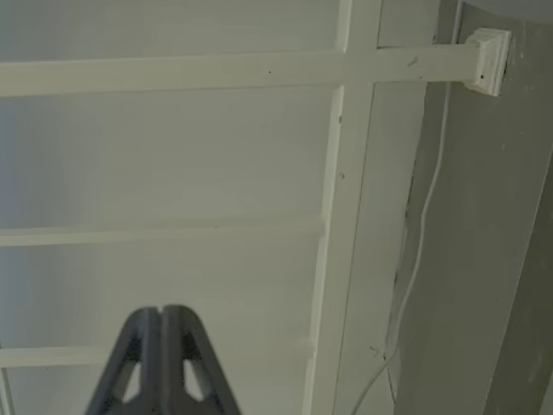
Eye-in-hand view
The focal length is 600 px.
Prompt: What depth would a depth sensor at the camera report for pixel (52, 0)?
Response: around 73.6 centimetres

Prompt: How far from pixel (277, 338) is pixel (373, 287)?
Response: around 16.4 centimetres

Prompt: How far away does pixel (398, 324) sit from the point where this was shot?
Response: around 89.4 centimetres

Prompt: Estimate the distance that separates pixel (484, 373) and pixel (398, 324).
Response: around 13.0 centimetres

